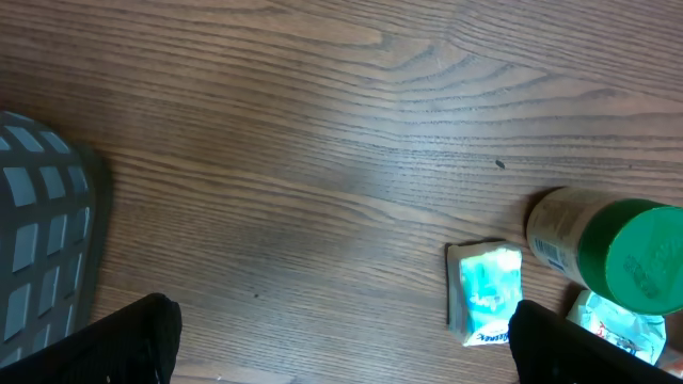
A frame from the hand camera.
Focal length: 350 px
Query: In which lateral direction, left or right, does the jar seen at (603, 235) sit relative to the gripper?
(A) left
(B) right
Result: B
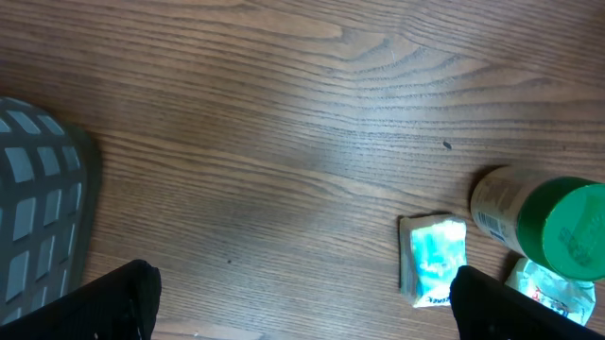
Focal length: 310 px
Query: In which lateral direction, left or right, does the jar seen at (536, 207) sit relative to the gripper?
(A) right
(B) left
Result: A
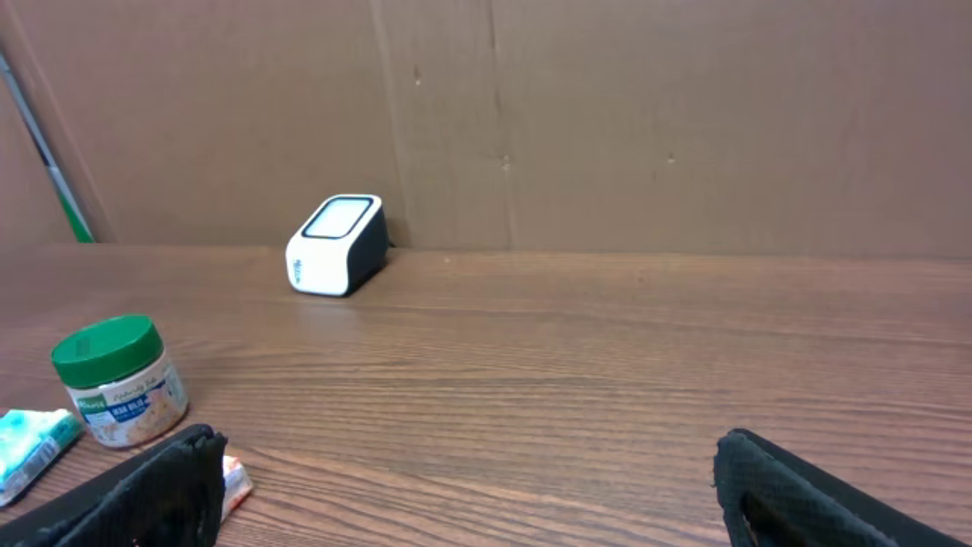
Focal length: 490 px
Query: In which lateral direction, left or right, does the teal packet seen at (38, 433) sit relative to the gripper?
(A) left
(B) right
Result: A
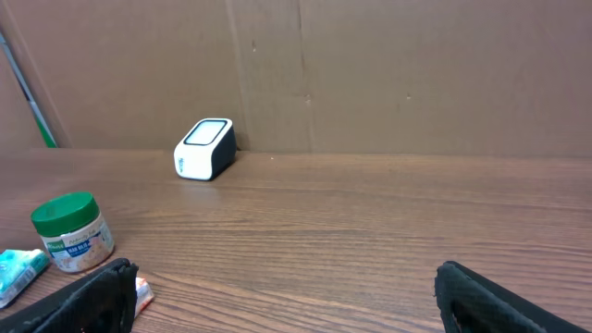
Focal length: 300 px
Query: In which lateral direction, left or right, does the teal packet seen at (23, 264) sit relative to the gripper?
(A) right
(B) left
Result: B
